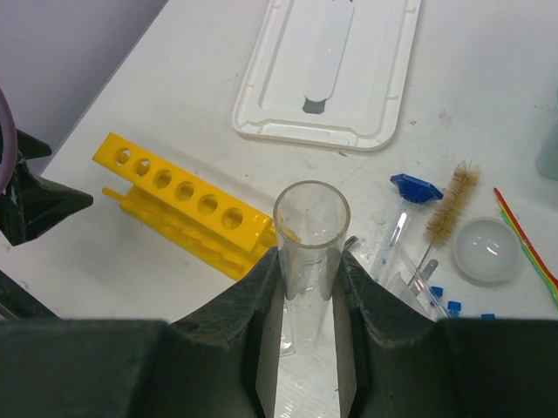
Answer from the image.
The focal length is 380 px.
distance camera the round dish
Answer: Approx. 383 millimetres
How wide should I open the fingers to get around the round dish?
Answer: Approx. 66 millimetres
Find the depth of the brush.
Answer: Approx. 414 millimetres
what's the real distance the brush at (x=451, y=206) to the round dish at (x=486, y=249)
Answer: Approx. 59 millimetres
